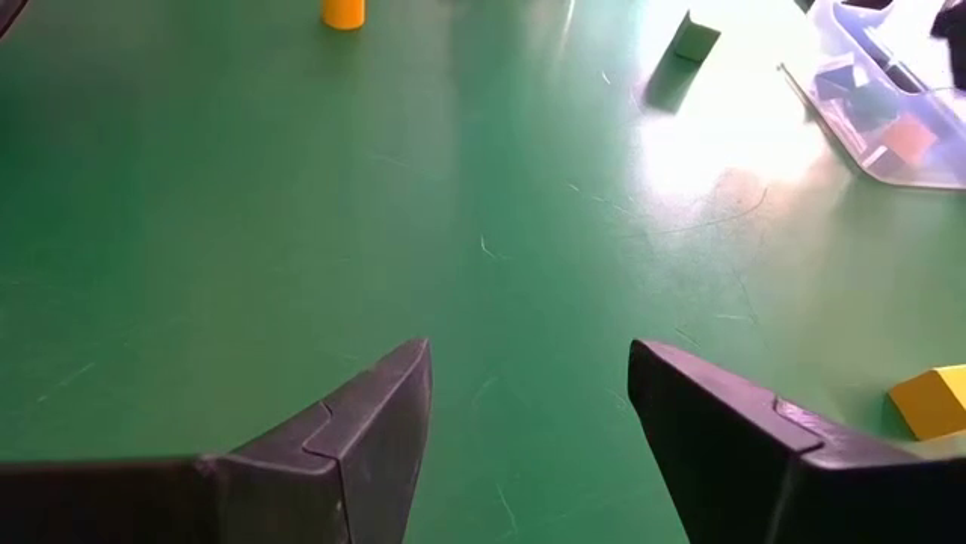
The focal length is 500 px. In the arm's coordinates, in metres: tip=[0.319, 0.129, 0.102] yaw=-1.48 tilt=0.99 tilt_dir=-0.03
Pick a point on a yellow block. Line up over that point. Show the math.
Yellow block: pixel (930, 395)
Where the gripper would land: (467, 481)
Gap right in the image: about 0.241 m
Gap up in the image: about 0.050 m
Image right, in the arm's axes = (cos(yaw), sin(yaw)) = (cos(-1.48), sin(-1.48)) = (0.091, -0.996)
Image up, in the arm's axes = (-sin(yaw), cos(yaw)) = (0.996, 0.091)
Move = gap right * image right + gap up * image up = 0.241 * (0.091, -0.996) + 0.050 * (0.996, 0.091) = (0.072, -0.235) m
Target = tip + move = (0.319, 0.129) + (0.072, -0.235) = (0.391, -0.106) m
Length of the move = sqrt(0.072^2 + (-0.235)^2) = 0.246 m
Lined up before the move (within 0.02 m)? 0.246 >= 0.02, so no
